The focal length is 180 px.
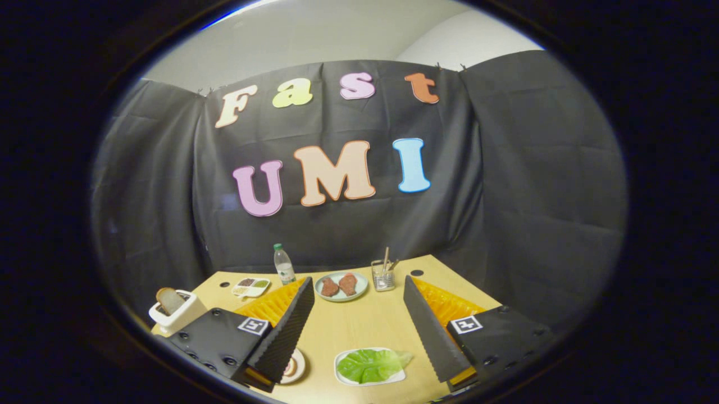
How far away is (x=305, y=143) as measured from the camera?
80.8cm

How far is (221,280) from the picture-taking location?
2.149 feet

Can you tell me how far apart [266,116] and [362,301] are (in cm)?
108.2

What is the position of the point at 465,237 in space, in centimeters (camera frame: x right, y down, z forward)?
(56.1, 17.4, 89.7)

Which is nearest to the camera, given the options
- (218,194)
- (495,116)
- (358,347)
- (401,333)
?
(358,347)

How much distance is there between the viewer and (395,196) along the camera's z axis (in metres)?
0.885

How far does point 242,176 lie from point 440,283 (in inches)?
43.27

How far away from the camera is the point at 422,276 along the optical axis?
707 mm

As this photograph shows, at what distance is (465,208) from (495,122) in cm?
55.2

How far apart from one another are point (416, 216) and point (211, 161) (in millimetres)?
1217

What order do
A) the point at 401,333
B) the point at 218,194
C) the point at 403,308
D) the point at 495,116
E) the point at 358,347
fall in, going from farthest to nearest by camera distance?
1. the point at 218,194
2. the point at 495,116
3. the point at 403,308
4. the point at 401,333
5. the point at 358,347

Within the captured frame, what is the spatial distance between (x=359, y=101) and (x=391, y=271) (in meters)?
0.907

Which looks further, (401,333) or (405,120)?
(405,120)

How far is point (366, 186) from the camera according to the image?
0.868 m

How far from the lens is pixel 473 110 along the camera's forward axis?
74.0cm

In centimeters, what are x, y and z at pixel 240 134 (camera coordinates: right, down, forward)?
(-67.7, -47.4, 76.5)

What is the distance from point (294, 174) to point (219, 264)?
771mm

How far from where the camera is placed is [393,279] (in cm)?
63.7

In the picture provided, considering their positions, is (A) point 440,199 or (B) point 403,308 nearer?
(B) point 403,308

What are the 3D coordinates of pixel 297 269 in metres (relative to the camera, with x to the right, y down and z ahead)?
(-0.355, 0.371, 0.900)

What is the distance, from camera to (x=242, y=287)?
59.6cm

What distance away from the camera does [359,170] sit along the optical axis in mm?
852

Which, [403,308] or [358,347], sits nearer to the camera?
[358,347]
